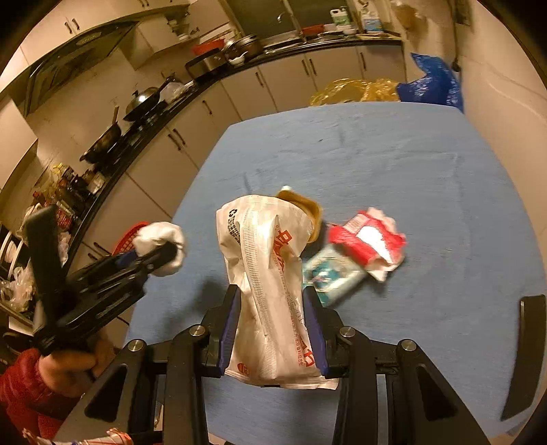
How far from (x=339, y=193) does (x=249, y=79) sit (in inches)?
60.82

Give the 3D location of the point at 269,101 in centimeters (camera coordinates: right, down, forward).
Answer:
(0.1, -109.1, 144.7)

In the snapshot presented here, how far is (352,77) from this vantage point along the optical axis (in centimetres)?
108.5

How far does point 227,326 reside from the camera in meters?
0.08

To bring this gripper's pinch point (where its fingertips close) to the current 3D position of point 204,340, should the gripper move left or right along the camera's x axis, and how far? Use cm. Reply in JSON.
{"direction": "left", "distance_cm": 2.6}

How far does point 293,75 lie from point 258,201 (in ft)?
5.21

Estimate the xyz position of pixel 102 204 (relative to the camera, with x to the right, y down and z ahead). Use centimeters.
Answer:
(-73.3, -13.9, 70.2)

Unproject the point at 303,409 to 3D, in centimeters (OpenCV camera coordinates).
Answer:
(3.6, 18.1, 16.2)

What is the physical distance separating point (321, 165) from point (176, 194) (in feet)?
3.29

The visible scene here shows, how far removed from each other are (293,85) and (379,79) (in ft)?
2.70

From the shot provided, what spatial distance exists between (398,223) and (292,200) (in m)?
0.15

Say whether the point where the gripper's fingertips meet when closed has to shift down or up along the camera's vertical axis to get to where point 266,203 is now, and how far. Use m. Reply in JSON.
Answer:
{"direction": "up", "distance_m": 0.056}

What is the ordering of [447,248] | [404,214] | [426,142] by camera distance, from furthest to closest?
[426,142] → [404,214] → [447,248]

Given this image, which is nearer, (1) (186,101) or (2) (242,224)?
(2) (242,224)

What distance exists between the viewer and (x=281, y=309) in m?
0.10

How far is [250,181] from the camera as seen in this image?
1.274 feet

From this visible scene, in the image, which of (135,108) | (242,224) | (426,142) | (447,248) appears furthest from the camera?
(135,108)

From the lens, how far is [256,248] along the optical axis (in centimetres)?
10.8

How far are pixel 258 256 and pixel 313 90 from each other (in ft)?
5.38

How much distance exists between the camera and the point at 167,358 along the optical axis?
63 millimetres

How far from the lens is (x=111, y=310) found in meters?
0.12

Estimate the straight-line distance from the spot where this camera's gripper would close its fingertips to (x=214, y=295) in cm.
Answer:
17.4

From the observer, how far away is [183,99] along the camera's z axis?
1099 mm

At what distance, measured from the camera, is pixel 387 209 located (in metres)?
0.25

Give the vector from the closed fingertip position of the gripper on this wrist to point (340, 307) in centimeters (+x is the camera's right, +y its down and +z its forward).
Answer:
(7.8, 4.2, 8.3)

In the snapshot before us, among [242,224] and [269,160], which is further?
[269,160]

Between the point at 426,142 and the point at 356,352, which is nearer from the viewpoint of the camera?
the point at 356,352
